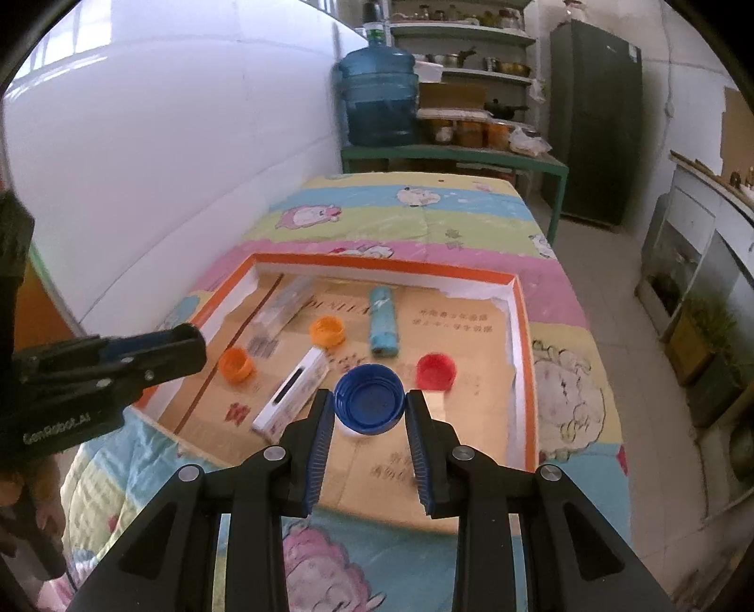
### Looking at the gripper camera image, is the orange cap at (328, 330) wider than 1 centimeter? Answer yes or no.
Yes.

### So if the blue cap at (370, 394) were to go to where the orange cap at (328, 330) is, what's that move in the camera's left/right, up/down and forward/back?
3.8 centimeters left, 2.4 centimeters up, 13.4 centimeters forward.

